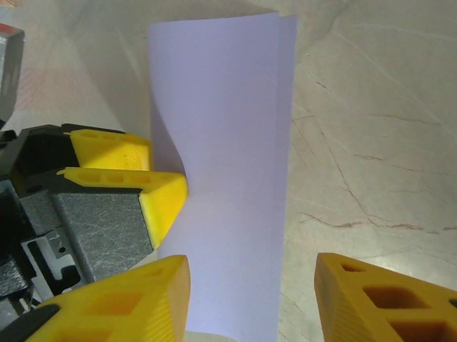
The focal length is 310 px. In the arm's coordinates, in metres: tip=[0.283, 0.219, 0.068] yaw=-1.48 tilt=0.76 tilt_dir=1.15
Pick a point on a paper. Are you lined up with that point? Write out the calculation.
Paper: at (223, 72)
Where the gripper would land if it went straight down: (333, 222)
Gap right in the image ~ -0.064 m
Gap up in the image ~ 0.072 m
Image right, in the arm's axes = (cos(yaw), sin(yaw)) = (cos(-1.48), sin(-1.48)) = (0.091, -0.996)
Image up, in the arm's axes = (-sin(yaw), cos(yaw)) = (0.996, 0.091)
Move = gap right * image right + gap up * image up = -0.064 * (0.091, -0.996) + 0.072 * (0.996, 0.091) = (0.066, 0.070) m
New position = tip + move = (0.283, 0.219) + (0.066, 0.070) = (0.349, 0.289) m
Distance to move = sqrt(0.066**2 + 0.070**2) = 0.096 m
Lined up (within 0.02 m)? 0.096 >= 0.02, so no
